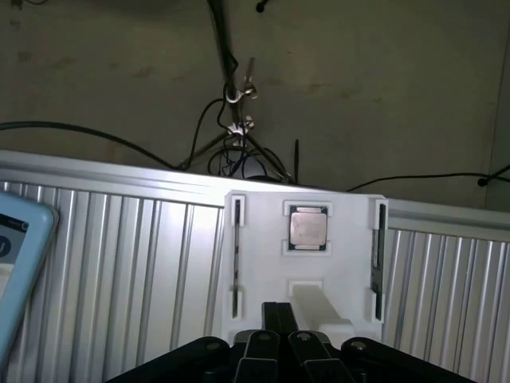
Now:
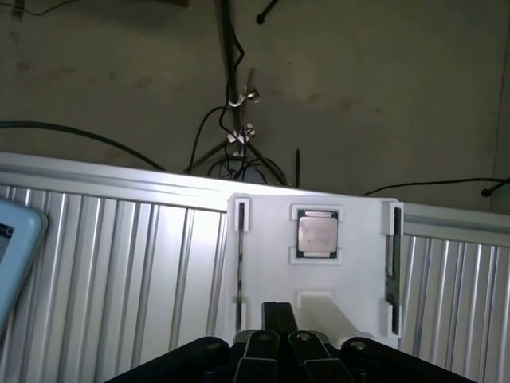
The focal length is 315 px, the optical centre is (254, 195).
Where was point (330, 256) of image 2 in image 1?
[319, 248]
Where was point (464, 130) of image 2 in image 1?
[463, 120]
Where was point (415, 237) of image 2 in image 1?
[400, 230]
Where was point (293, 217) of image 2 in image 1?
[286, 212]
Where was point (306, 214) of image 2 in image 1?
[297, 209]
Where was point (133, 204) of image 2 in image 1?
[137, 200]
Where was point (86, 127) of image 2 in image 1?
[88, 117]
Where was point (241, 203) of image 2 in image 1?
[237, 200]
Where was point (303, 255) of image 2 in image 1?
[294, 248]
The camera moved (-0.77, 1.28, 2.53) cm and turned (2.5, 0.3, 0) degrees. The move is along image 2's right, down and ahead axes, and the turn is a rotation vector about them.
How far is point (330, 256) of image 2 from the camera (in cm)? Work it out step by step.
In image 1: (319, 248)
Lens distortion: small
Without the rotation = (319, 248) rotated by (-2.5, -0.3, 0) degrees = (318, 262)
Parallax in x = 318 − 330 = -12 px
Pixels from centre = 318 − 254 = 64 px
Depth = (focal length × move right − pixels from centre × move ahead) / parallax = (315 × (-0.77) − 64 × 2.53) / (-12) = (-242.55 − 161.92) / (-12) = -404.47 / (-12) = 33.7 cm
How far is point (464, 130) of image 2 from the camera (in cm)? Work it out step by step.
In image 1: (463, 120)
Lens distortion: small
Without the rotation = (463, 120) rotated by (-2.5, -0.3, 0) degrees = (459, 135)
Parallax in x = 459 − 464 = -5 px, too small to triangulate
Estimated depth ≈ 127.3 cm
